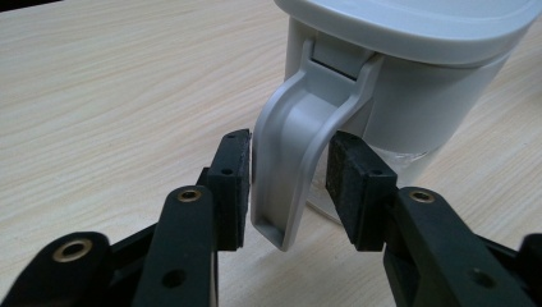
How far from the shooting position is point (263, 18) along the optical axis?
0.311 meters

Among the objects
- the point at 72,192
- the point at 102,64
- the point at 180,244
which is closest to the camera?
the point at 180,244

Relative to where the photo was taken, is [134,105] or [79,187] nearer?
[79,187]

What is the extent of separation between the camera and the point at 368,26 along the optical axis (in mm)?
71

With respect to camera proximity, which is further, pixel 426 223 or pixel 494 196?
pixel 494 196

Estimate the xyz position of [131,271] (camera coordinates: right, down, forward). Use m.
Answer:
(-0.032, 0.027, 0.063)

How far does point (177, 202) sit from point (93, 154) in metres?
0.150

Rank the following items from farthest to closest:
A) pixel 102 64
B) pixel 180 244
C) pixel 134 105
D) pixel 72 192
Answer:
pixel 102 64 > pixel 134 105 > pixel 72 192 > pixel 180 244

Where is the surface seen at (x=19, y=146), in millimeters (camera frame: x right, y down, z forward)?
(-173, -5, 189)

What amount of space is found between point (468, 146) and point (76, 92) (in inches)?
11.96

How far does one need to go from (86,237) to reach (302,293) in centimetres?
10.3

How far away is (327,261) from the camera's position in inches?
5.58

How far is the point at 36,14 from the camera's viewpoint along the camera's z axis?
1.028ft

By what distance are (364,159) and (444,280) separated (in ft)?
0.139

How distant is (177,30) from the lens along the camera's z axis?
29.3 centimetres

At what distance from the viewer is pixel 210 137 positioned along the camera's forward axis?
19.6cm

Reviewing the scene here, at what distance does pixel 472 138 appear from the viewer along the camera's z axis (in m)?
0.197

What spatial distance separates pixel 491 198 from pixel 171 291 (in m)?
0.192

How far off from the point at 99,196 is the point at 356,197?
15.3 centimetres

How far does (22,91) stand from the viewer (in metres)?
0.227

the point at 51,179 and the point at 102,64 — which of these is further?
the point at 102,64

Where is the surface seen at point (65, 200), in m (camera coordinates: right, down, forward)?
(-0.122, 0.028, 0.163)

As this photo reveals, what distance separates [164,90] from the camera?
22.9 centimetres
